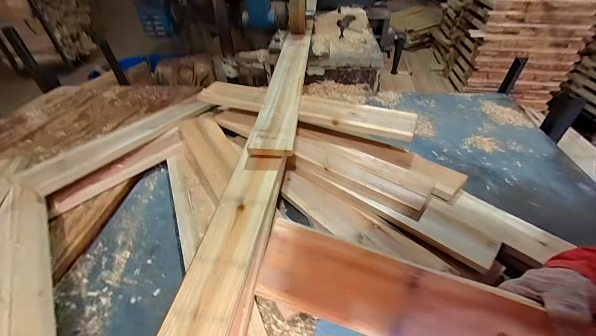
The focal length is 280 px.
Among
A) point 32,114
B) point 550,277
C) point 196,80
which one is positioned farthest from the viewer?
point 196,80

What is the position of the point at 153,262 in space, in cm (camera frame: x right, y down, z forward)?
(-22.4, 14.6, 43.0)

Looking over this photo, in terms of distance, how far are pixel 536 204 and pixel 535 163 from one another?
137 mm

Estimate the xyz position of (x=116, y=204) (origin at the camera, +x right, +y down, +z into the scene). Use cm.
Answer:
(-33.7, 6.8, 51.3)

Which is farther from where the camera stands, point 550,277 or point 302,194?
point 302,194

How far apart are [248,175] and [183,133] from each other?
0.845ft

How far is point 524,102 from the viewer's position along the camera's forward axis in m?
1.633

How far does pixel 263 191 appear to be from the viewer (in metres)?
0.439

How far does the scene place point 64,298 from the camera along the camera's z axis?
0.385m

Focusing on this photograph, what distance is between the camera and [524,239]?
41.3 cm

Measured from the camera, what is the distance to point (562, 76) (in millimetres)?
1462

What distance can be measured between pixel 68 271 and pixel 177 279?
0.167 metres

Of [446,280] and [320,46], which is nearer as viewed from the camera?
[446,280]

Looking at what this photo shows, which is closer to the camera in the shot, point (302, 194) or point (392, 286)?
point (392, 286)

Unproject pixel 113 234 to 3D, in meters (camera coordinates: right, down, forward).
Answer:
(-0.311, 0.111, 0.466)

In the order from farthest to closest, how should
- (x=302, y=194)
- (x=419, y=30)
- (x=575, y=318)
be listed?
(x=419, y=30), (x=302, y=194), (x=575, y=318)

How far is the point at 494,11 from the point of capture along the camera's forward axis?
1348 mm

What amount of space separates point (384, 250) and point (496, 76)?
5.217 feet

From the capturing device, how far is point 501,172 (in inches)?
22.61

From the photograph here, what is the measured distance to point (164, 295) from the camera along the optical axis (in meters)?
0.389

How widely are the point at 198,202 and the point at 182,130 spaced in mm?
221

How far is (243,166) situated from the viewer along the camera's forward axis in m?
0.479

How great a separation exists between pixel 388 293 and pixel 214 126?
0.505 m
